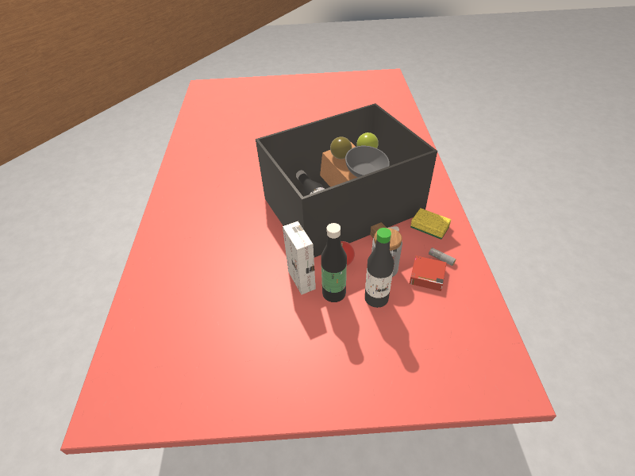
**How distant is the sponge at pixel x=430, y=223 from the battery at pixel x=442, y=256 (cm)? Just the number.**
11.7

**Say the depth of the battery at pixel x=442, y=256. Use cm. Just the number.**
110.8

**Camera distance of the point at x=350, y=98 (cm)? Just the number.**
176.9

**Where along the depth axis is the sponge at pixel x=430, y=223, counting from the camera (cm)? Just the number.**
118.0

